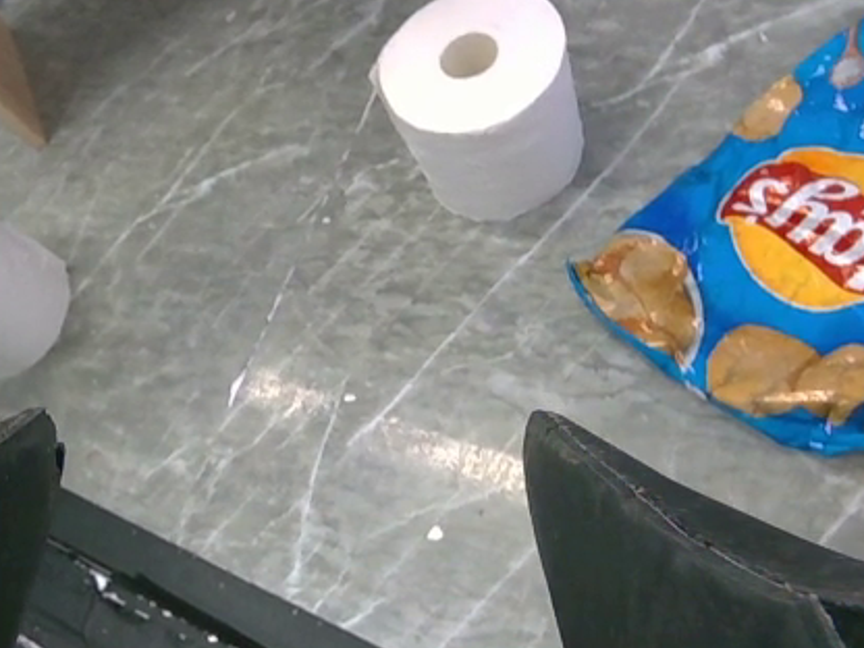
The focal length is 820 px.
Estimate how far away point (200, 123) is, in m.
0.702
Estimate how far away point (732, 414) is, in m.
0.444
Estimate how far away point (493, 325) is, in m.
0.523
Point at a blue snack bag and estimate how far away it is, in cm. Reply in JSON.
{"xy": [788, 281], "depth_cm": 44.0}
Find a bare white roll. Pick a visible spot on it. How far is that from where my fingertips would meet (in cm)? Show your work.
Where the fingertips would meet: at (288, 432), depth ≈ 14.9 cm
Bare white roll: at (474, 79), depth ≈ 47.7 cm
Ahead = object depth - fingertip depth = 47.7 - 14.9 = 32.8 cm
Right of the fingertips ≈ 9.7 cm
Down from the fingertips ≈ -16.5 cm
Straight-line distance = sqrt(ahead^2 + right^2 + down^2) = sqrt(32.8^2 + 9.7^2 + (-16.5)^2) = 38.0 cm
